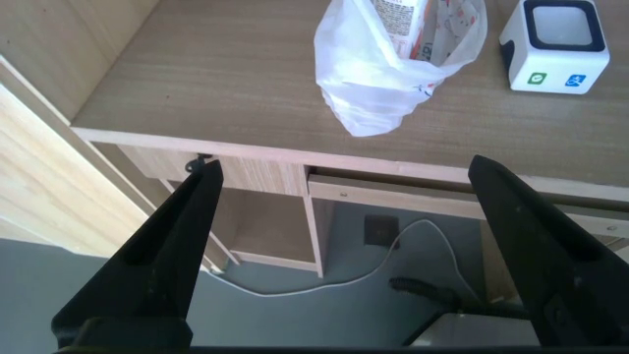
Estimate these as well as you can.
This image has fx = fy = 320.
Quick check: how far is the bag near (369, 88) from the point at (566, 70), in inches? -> 10.5
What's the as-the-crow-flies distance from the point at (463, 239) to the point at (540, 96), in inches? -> 28.9
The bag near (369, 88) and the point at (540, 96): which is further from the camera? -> point at (540, 96)
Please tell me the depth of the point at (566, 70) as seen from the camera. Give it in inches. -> 15.6
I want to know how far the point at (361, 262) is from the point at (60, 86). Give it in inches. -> 34.8
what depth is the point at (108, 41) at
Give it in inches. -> 19.5
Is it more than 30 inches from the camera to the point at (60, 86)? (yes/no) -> no
